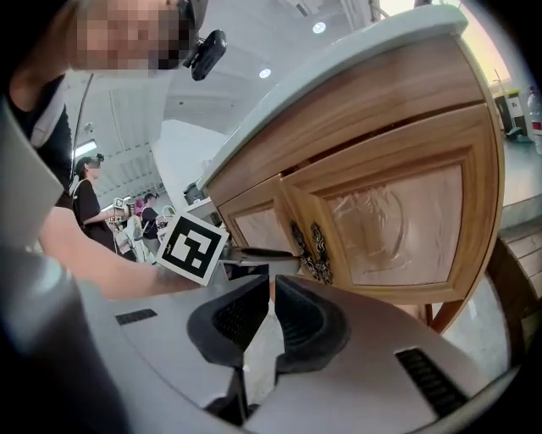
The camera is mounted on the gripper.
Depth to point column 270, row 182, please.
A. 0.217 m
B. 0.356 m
A.
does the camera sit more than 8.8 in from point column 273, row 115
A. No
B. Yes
A.
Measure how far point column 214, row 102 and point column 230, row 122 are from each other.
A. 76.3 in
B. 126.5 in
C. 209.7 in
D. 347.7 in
A.
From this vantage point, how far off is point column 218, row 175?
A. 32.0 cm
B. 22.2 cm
A.
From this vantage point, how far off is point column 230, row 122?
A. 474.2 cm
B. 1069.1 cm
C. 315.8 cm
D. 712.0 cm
D.
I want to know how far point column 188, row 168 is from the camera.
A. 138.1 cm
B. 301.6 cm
B.
